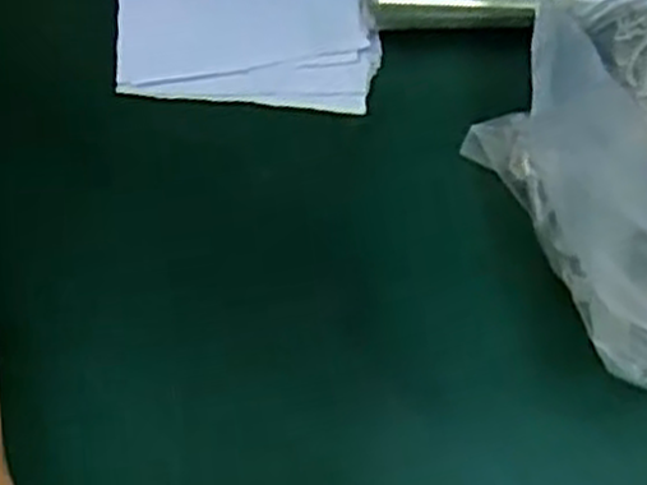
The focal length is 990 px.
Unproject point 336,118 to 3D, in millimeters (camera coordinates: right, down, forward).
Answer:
(4, -37, 295)

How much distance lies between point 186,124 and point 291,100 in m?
0.033

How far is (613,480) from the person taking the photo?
0.245 meters

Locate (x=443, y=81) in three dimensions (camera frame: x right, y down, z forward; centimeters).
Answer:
(3.6, -4.9, 29.7)

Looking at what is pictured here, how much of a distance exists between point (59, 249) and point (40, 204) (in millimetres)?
18

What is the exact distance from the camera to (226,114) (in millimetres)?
297

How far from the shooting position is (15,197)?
0.292 metres

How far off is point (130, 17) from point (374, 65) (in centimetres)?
7.9

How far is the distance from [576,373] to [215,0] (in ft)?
0.512

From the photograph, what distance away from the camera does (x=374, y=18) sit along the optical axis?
0.962 feet

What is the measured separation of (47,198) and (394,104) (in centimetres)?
10.8

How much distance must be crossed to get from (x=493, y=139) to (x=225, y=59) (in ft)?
0.272

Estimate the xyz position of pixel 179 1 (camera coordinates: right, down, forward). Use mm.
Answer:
(-45, -76, 305)

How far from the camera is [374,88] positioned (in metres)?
0.298

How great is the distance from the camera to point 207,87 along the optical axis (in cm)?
29.7

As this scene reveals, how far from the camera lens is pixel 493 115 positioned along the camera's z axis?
28.8 centimetres

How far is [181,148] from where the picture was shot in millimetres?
293

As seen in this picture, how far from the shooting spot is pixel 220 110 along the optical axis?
0.298m
